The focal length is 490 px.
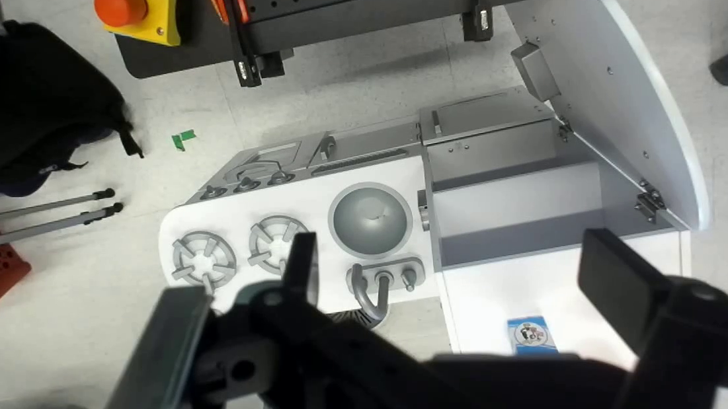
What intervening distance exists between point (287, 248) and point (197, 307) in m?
0.876

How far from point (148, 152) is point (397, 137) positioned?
0.801 m

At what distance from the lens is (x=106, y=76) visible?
1.375 m

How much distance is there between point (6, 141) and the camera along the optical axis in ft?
4.087

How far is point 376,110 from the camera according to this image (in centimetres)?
132.4

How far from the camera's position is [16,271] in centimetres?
167.2

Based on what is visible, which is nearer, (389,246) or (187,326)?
(187,326)

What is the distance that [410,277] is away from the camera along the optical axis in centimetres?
94.9

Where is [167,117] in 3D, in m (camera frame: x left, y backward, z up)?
(0.562, -1.386, 0.249)

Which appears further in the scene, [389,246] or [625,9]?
[625,9]

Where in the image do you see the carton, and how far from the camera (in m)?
(531, 335), 0.558 m

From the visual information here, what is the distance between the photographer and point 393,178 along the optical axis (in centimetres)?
90.4

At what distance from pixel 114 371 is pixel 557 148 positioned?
175.6 cm

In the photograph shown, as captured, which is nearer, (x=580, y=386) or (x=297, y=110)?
(x=580, y=386)

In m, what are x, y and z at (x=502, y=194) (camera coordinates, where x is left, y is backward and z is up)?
(-0.197, -0.693, 0.014)

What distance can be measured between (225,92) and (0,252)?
3.339ft

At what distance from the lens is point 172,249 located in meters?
1.008

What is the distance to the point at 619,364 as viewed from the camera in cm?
56.0
